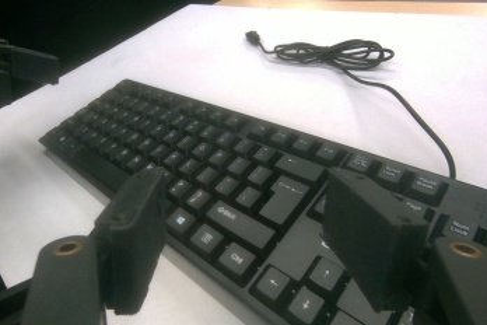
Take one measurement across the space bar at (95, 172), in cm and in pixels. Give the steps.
Actual size ≈ 2.1 cm
Edges: (90, 180), (105, 160)
Size in the image = √((105 - 90)² + (180 - 160)²) = 25 px
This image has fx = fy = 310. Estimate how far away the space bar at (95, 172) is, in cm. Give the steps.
Distance = focal length · actual size / size in the image = 310 · 2.1 / 25 = 26.0 cm
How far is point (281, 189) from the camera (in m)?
0.196
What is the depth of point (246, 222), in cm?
18.6
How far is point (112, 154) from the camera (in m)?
0.270
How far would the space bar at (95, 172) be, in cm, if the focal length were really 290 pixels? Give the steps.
Distance = focal length · actual size / size in the image = 290 · 2.1 / 25 = 24.4 cm
